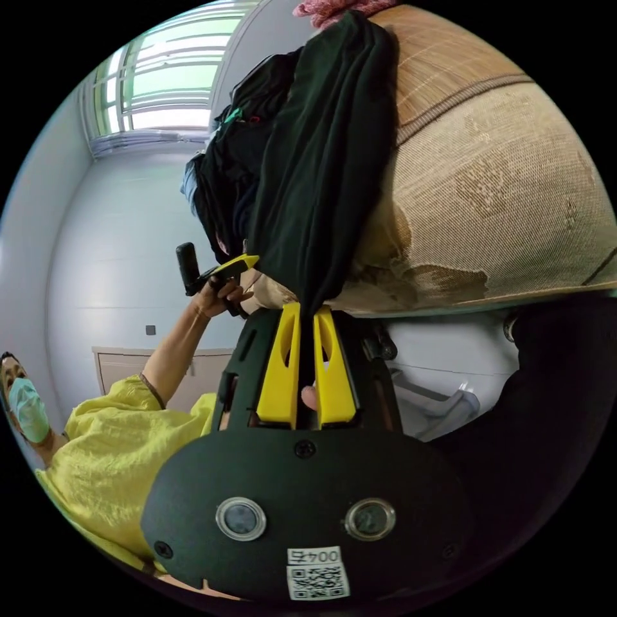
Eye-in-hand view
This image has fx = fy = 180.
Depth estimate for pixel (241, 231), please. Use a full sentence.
From the lens, pixel (241, 231) is about 66.4 centimeters away.
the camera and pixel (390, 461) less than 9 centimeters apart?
yes
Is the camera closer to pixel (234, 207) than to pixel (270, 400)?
no
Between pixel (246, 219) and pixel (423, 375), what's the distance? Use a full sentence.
The distance separating pixel (246, 219) and pixel (423, 375) is roughly 85.8 centimeters.
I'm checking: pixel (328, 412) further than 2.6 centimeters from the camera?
yes
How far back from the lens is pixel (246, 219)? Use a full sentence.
The camera sees pixel (246, 219) at a depth of 59.8 centimeters.
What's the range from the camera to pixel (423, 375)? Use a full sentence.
The camera sees pixel (423, 375) at a depth of 53.2 centimeters.
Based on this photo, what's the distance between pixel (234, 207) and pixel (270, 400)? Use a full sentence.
A string stretched from pixel (234, 207) to pixel (270, 400) would measure 74.9 centimeters.
